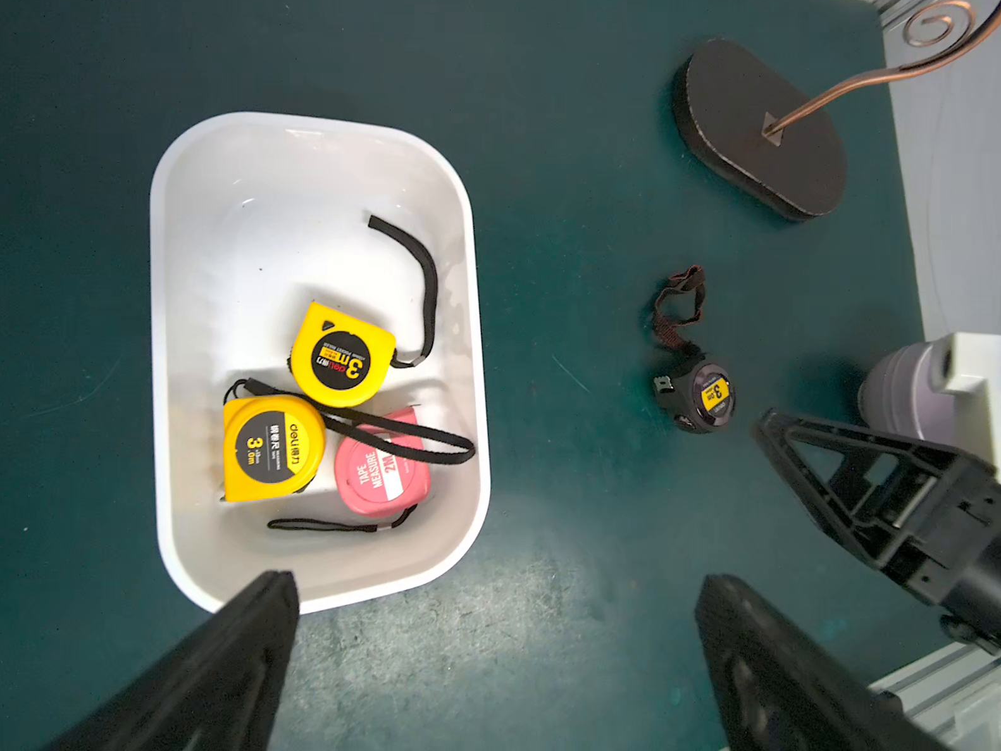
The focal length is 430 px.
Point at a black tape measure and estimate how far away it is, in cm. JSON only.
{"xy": [697, 396], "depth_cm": 34.3}
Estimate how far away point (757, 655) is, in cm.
7.6
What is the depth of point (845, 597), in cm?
42.2
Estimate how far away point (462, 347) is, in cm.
27.3
